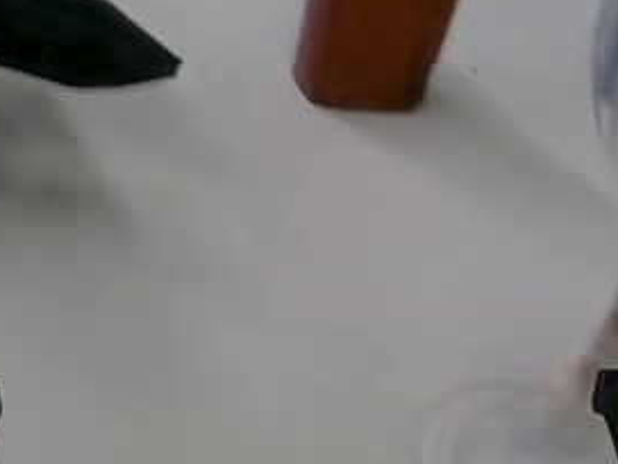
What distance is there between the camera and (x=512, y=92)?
430 mm

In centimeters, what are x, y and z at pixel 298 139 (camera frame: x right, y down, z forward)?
(-0.5, -3.5, 35.9)

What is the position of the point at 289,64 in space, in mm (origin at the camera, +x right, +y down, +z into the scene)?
(-10, -74, 414)

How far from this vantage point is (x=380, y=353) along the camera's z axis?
26.2cm

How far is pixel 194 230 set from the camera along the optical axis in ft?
0.96

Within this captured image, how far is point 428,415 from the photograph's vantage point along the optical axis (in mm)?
245

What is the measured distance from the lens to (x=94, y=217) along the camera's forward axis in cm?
28.8

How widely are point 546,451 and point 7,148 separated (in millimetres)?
202

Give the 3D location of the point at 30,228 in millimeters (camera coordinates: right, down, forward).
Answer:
(-87, -1, 275)

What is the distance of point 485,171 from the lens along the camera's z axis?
14.34 inches

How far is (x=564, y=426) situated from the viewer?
0.825 feet

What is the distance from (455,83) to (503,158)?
6.5 cm

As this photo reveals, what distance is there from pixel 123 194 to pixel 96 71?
0.04 meters

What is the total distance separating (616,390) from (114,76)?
0.21 m

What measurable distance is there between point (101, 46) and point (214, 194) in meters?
0.07

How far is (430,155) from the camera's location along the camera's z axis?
0.37 metres

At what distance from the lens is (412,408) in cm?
24.6
